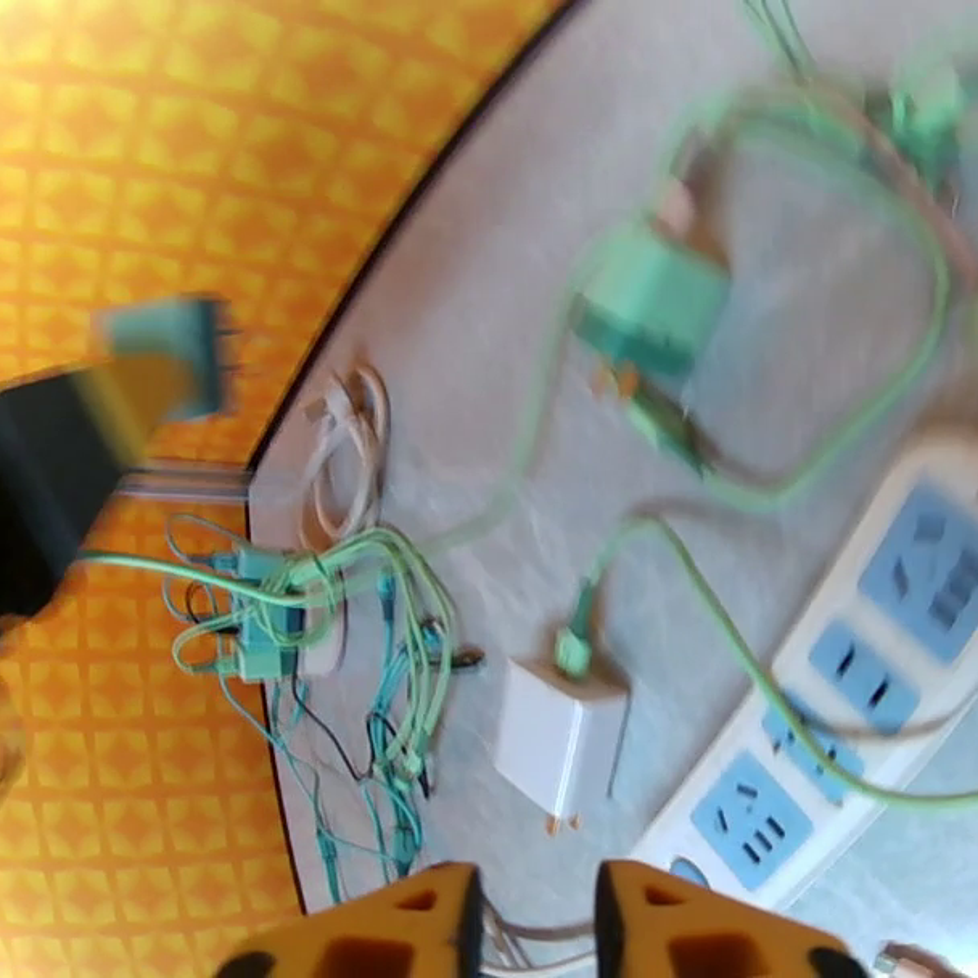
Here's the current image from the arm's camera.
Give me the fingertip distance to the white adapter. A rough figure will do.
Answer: 16 centimetres
